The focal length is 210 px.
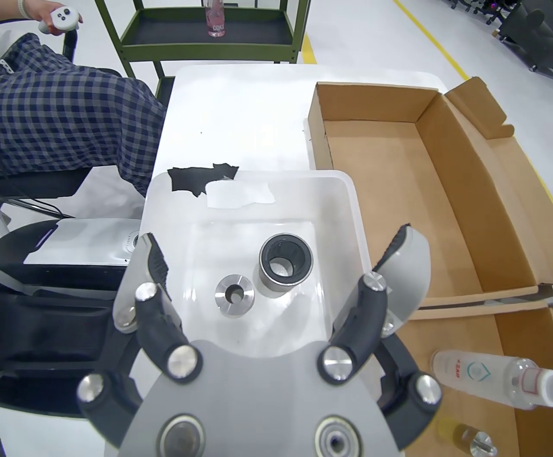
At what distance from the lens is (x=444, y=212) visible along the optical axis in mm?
298

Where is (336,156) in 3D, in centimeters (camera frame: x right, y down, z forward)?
(11.0, -10.8, 33.4)

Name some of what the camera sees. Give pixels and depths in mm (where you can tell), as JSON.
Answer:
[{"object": "green cart", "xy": [217, 42]}, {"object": "smaller silver flanged disc", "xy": [234, 295], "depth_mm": 213}]

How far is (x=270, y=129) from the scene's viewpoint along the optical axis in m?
0.36

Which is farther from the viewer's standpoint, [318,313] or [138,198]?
[138,198]

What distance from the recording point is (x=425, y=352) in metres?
0.23

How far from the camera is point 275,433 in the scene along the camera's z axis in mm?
45

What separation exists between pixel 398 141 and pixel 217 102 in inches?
13.35

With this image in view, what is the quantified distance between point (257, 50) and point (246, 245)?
2.629 feet

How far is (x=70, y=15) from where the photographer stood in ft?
1.49

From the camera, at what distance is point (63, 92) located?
329 mm

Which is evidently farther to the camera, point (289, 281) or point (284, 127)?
point (284, 127)

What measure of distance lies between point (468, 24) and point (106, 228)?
4.09m

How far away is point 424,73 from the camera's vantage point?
446mm

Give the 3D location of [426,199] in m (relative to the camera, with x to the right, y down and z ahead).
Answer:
(0.242, -0.036, 0.307)

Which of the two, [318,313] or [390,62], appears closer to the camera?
[318,313]

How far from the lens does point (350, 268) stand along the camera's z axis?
0.19 meters

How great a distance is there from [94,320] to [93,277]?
0.11 m
